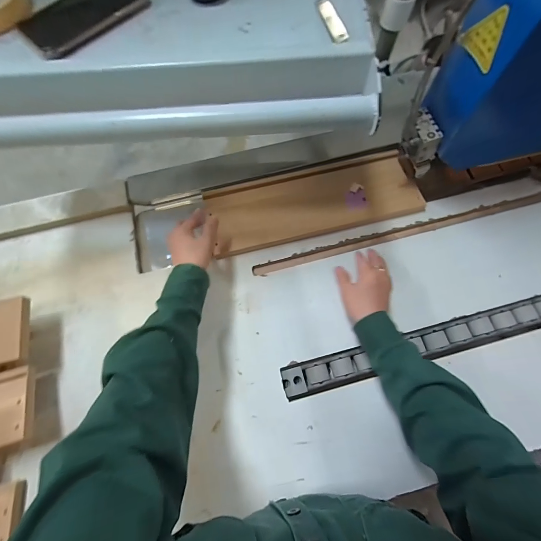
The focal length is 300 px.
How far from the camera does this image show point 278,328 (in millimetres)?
502

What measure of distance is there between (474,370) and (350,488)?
0.477 metres

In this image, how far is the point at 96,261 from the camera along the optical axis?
1.814 ft

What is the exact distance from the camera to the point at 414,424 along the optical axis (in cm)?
36.8

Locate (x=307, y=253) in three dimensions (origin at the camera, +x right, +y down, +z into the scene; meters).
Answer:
(0.068, -0.031, 0.548)

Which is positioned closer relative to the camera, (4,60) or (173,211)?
(4,60)

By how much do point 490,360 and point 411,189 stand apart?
1.478 feet

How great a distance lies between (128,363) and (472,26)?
576mm

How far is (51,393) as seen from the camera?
0.476 m

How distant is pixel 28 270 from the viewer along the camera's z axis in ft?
1.776

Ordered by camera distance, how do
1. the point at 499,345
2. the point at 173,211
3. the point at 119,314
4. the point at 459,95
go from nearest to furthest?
the point at 459,95 → the point at 119,314 → the point at 173,211 → the point at 499,345

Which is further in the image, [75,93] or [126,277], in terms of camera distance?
[126,277]

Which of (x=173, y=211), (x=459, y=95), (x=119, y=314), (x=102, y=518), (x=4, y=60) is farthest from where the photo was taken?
(x=173, y=211)

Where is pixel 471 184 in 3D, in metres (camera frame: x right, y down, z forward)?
(0.415, -0.177, 0.617)

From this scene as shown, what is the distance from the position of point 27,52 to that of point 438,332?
691 millimetres

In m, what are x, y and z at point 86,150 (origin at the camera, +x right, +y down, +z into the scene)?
(-1.051, -0.688, 1.709)

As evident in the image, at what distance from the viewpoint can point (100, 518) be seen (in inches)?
8.49

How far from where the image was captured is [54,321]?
52.5cm

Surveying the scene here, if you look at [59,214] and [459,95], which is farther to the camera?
[59,214]

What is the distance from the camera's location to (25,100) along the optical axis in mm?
362

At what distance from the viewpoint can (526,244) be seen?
0.580 m

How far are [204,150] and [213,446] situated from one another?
6.043ft

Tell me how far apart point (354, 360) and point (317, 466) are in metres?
0.166
